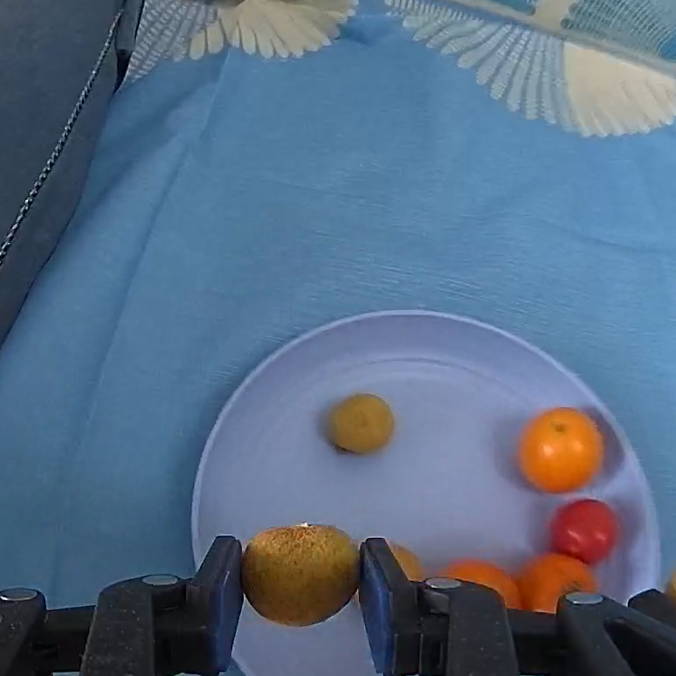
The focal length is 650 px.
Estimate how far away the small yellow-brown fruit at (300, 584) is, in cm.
13.5
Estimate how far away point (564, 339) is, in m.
0.324
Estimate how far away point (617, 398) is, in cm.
30.9
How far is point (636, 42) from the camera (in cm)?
44.8
